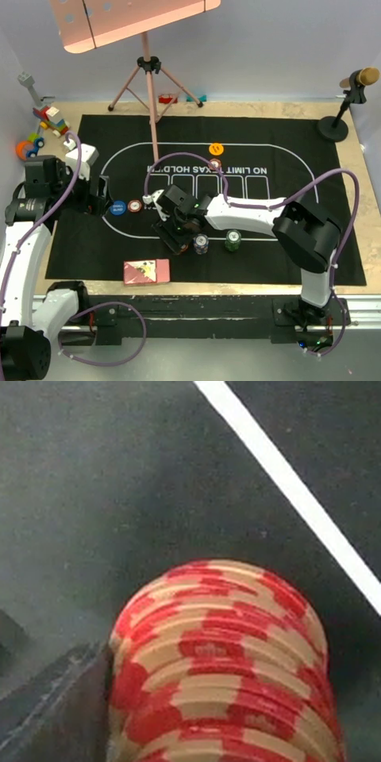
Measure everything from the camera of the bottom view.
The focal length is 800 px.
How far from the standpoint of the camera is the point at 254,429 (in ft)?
0.451

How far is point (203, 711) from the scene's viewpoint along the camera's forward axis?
0.407ft

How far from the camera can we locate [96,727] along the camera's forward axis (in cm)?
12.5

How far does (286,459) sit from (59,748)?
0.209 feet

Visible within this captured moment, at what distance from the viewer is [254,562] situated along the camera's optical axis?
0.489ft

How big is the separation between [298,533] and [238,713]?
0.124 feet

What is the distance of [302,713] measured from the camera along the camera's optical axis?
12.7 cm

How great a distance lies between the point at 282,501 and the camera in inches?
5.60

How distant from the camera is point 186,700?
124 mm

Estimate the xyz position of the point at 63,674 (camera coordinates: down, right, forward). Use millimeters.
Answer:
(15, -19, 122)

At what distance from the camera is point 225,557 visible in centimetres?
15.0

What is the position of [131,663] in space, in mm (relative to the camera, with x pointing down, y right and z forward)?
(15, -10, 137)

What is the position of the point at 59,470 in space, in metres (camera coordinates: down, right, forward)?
(-0.019, -0.024, 0.150)

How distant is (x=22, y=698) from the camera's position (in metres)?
0.113

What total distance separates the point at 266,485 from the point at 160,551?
0.025 meters
